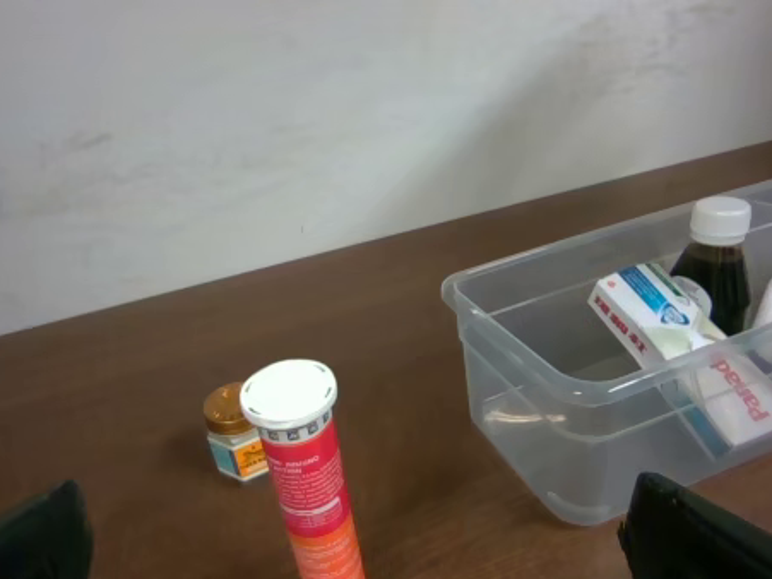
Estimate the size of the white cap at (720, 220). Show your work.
Actual size ≈ 2.9 cm
Endpoints: (717, 246), (723, 197)
Apparent size = √((723 − 717)² + (246 − 197)²) = 49 px
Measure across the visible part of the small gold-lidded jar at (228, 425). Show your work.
Actual size ≈ 6.1 cm
Endpoints: (215, 389), (248, 481)
Apparent size = √((248 − 215)² + (481 − 389)²) = 98 px
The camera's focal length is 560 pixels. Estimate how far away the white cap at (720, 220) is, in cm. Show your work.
Distance = focal length × actual size ÷ apparent size = 560 × 2.9 ÷ 49 = 33.1 cm
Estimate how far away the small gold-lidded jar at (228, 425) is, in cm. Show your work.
Distance = focal length × actual size ÷ apparent size = 560 × 6.1 ÷ 98 = 34.9 cm
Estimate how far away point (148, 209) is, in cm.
57.3
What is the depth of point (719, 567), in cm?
7.1
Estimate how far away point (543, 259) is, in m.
0.342
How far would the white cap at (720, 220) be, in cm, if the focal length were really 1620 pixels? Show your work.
Distance = focal length × actual size ÷ apparent size = 1620 × 2.9 ÷ 49 = 95.9 cm
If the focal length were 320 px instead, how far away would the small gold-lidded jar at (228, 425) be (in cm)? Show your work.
Distance = focal length × actual size ÷ apparent size = 320 × 6.1 ÷ 98 = 19.9 cm
